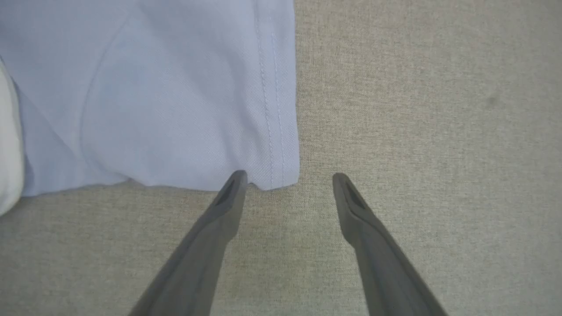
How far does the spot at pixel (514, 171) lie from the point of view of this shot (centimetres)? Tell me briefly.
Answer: I'd say 15.1 cm.
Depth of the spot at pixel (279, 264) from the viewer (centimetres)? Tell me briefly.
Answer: The camera is 12.4 cm from the spot at pixel (279, 264).
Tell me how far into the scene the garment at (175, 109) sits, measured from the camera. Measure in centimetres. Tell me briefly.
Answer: Somewhere near 11.9 cm.
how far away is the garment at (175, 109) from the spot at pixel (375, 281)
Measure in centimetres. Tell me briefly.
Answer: 12.0 cm
